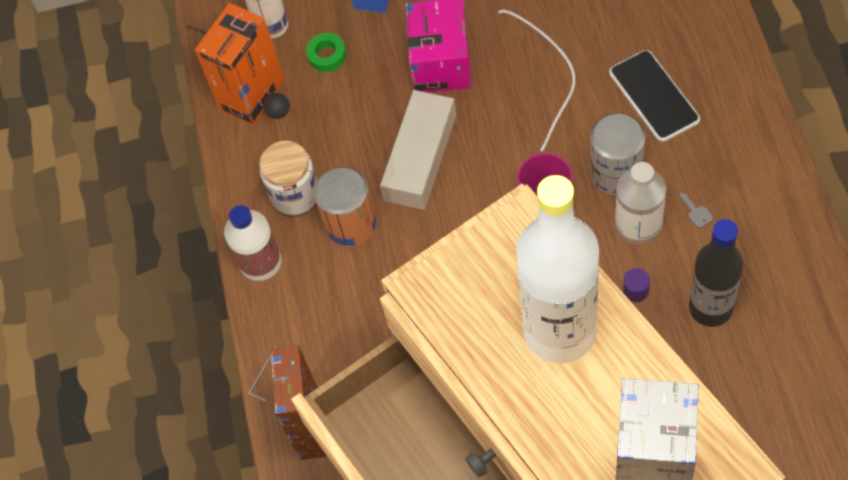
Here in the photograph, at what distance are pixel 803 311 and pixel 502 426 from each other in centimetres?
67.2

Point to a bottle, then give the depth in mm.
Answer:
(252,243), 2011 mm

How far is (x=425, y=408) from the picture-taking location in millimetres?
1700

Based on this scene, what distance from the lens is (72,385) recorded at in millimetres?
3042

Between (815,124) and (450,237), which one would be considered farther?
(815,124)

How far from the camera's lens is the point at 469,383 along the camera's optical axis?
4.994 feet

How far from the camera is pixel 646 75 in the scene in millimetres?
2184

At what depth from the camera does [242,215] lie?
1989 millimetres

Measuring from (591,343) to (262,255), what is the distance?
662mm

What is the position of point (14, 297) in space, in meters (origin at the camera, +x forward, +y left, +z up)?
(3.146, 0.867, -0.122)

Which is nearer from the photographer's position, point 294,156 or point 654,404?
point 654,404

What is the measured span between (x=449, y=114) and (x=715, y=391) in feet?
1.80

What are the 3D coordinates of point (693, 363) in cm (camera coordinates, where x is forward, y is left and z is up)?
(198.6, -36.0, -16.5)

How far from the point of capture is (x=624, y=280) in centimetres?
201.0

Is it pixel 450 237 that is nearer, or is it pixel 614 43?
pixel 450 237

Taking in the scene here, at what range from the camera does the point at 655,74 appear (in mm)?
2183

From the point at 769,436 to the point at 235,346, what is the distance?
28.76 inches

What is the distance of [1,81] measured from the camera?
3400mm
